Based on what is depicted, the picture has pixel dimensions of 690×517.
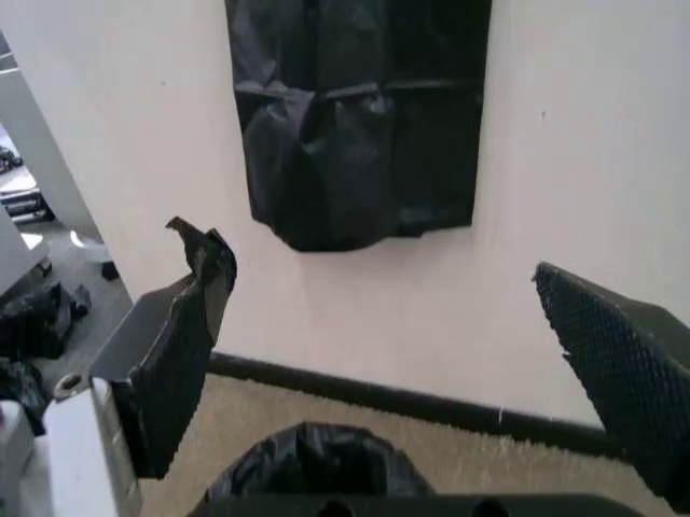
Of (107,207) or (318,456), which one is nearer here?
(318,456)

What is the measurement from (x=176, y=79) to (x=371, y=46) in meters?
0.298

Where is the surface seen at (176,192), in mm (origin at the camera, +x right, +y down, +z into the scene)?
(-277, -86, 589)

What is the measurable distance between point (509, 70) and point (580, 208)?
15.1cm

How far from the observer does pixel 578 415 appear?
548 millimetres

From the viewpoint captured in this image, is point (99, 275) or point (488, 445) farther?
point (99, 275)

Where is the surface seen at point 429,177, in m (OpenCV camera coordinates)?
(0.104, -0.072, 0.404)

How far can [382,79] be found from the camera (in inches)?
14.13

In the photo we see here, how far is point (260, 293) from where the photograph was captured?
64.9cm

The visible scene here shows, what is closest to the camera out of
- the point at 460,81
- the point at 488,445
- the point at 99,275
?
the point at 460,81

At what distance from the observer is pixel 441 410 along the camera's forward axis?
0.641 meters

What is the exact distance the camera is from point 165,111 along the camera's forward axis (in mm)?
517

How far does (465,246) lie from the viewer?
47.2 cm

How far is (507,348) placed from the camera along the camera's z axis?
1.737 ft

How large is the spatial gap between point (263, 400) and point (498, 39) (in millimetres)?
647

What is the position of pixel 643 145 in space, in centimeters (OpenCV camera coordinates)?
(31.3, -8.8, 35.4)

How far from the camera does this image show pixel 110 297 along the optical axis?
1.021 m

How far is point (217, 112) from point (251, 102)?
119 mm

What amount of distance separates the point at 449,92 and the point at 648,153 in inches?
8.36

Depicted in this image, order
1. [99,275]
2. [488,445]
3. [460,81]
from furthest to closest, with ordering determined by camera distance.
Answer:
1. [99,275]
2. [488,445]
3. [460,81]

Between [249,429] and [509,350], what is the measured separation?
19.82 inches

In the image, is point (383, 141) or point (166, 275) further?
point (166, 275)

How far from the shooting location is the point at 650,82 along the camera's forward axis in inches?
12.93
